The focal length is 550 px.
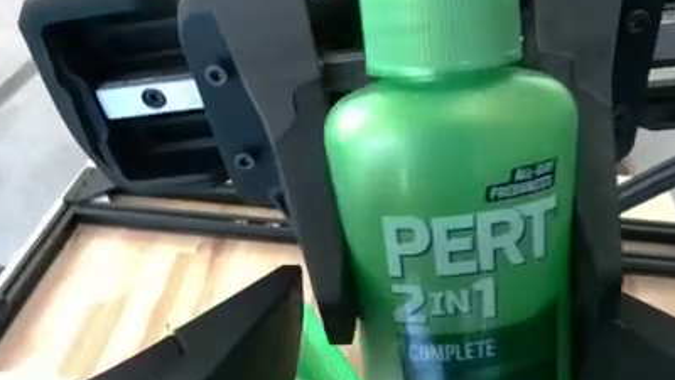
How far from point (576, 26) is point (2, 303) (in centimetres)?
56.9

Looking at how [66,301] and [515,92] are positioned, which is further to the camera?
[66,301]

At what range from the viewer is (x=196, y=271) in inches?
23.26

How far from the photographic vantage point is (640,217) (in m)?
0.646

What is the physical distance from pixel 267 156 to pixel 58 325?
19.08 inches

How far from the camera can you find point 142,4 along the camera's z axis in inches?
5.27

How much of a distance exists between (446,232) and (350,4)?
0.280 feet

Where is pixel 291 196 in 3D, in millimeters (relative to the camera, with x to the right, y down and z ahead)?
(-8, 1, 93)

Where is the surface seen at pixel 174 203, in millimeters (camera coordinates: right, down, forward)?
(-188, 16, 654)

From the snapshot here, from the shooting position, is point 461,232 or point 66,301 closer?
point 461,232

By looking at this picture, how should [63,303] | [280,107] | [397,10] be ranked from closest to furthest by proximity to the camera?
[397,10] → [280,107] → [63,303]

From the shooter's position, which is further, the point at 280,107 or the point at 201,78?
the point at 201,78

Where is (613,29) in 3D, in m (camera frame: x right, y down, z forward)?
(0.056, -0.033, 0.108)

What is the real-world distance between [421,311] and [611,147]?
0.045 m

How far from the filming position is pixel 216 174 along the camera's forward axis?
0.539 feet

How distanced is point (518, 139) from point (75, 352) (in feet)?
1.762

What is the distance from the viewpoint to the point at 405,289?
0.080 metres

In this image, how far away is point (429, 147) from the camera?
0.073 meters

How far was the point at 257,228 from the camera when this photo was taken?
622 millimetres

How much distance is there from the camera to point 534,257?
0.258ft

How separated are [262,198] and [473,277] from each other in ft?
0.279

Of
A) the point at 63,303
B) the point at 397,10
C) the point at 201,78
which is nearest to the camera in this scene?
the point at 397,10

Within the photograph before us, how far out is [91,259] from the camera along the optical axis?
602mm
